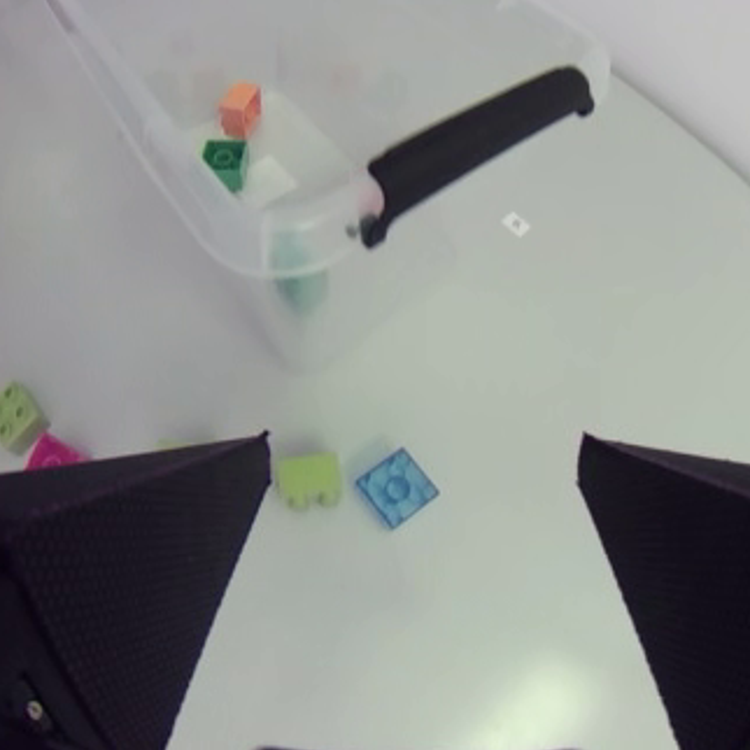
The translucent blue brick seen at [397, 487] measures 3.2 cm across.
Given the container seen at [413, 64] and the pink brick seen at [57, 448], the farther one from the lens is the container.
